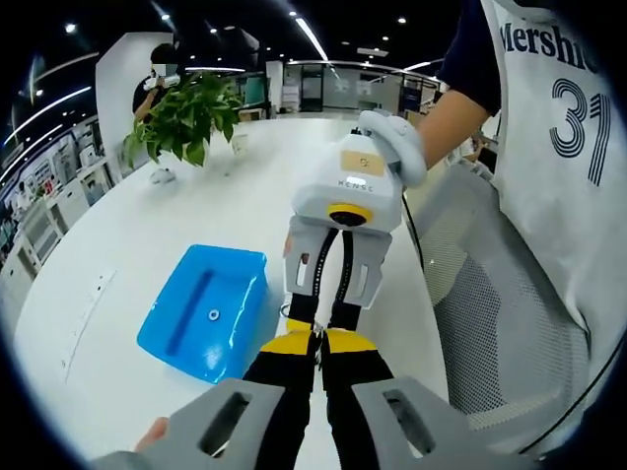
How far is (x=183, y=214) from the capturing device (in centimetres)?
42.5

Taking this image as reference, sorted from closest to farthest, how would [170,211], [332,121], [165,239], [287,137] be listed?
[165,239] < [170,211] < [287,137] < [332,121]

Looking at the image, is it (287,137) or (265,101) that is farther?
(265,101)

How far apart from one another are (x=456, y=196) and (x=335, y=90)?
21.989ft

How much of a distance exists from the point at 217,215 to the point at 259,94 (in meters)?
1.542

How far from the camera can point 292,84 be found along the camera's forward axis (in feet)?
17.510

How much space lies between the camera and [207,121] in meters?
0.463

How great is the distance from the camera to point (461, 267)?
0.290 meters

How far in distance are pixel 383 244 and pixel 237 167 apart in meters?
0.608

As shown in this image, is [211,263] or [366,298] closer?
[366,298]

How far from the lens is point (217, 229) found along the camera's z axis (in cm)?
38.0

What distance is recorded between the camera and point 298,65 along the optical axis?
4888mm

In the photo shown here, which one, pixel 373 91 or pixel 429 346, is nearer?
pixel 429 346

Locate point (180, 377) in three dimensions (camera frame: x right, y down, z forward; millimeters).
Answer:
(-157, 168, 164)

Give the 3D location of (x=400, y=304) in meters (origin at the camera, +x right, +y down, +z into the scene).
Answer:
(0.119, 0.096, 0.256)

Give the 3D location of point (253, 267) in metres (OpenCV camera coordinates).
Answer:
(-0.079, 0.043, 0.266)

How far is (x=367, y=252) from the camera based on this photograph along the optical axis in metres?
0.165

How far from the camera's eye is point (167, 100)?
41.2 centimetres

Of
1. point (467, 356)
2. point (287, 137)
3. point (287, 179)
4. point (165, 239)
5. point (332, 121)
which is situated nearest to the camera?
point (467, 356)

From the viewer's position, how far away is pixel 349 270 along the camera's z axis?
0.540 feet

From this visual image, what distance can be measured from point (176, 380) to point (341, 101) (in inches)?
276.15

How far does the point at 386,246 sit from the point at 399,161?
2.90 inches

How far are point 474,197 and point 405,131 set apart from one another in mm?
264
